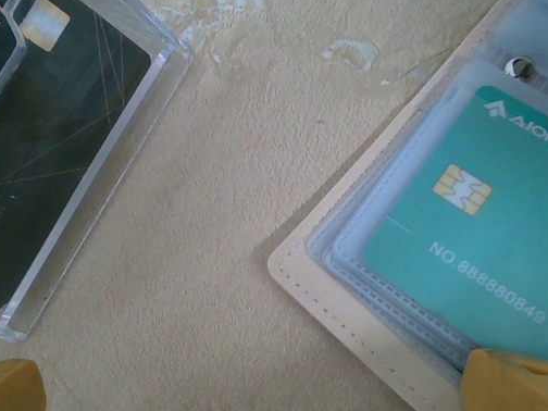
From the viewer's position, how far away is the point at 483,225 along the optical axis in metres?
0.10

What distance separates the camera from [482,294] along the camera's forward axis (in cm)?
9.9

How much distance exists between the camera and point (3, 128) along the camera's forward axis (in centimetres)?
10.3

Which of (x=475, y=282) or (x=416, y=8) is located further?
(x=416, y=8)

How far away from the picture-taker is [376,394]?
0.351ft

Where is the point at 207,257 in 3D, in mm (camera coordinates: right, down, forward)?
(-19, 15, 120)

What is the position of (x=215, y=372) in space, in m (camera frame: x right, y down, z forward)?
(-0.016, 0.046, 0.114)

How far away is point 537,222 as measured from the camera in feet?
0.32

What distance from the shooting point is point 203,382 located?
11.4 cm

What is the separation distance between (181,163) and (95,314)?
0.05 meters

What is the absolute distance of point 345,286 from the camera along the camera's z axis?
0.11 metres

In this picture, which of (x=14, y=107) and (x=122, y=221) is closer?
(x=14, y=107)

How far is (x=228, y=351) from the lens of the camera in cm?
11.5

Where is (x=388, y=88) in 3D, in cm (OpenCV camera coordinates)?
(3.1, -3.2, 12.0)

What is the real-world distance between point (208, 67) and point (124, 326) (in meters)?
0.08

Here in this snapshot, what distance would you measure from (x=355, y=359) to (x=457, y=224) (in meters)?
0.04

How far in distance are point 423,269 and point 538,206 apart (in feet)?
0.09

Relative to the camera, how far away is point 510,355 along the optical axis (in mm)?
90

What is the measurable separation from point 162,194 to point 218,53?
0.05m

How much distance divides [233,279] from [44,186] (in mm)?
59
